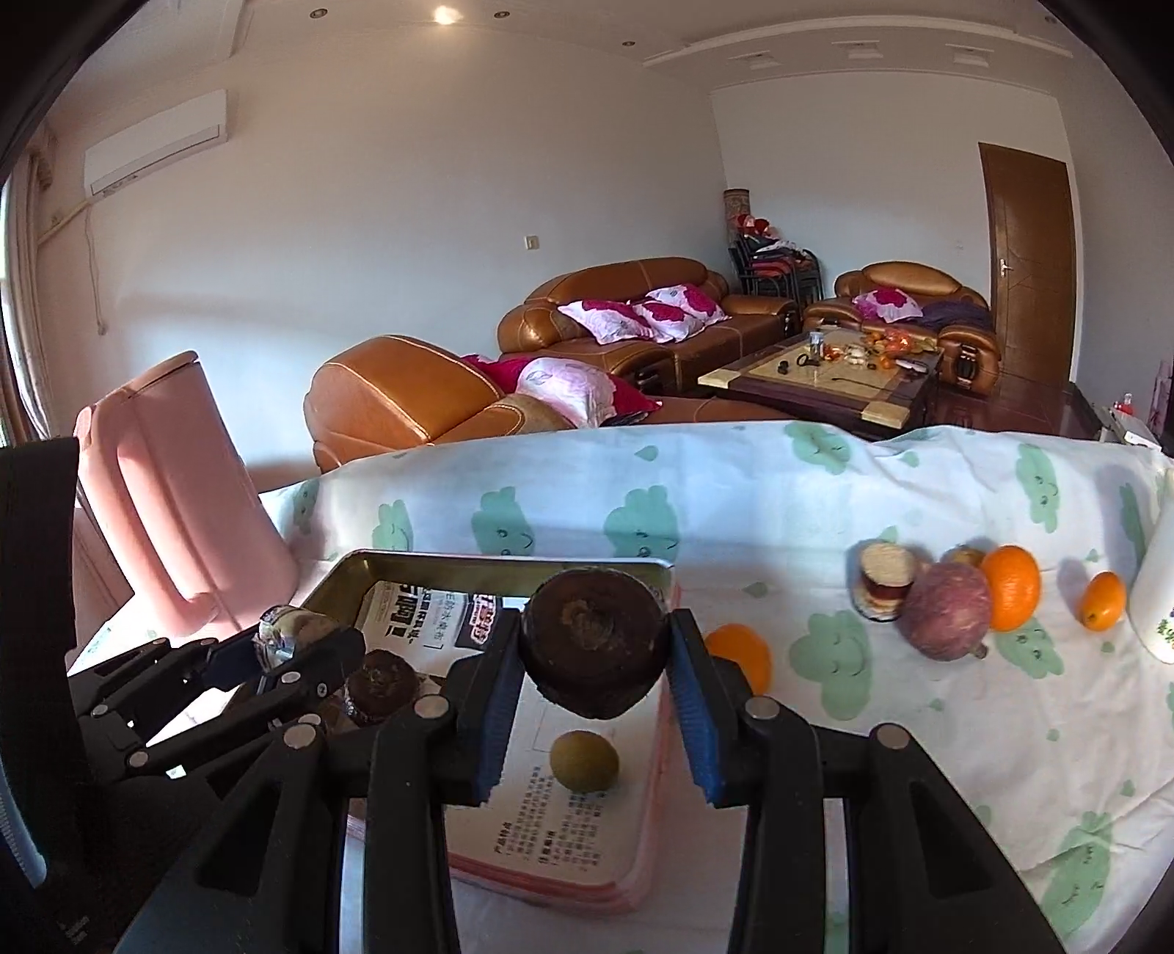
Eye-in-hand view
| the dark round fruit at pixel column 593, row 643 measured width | 36 mm |
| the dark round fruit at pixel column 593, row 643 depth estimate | 103 mm |
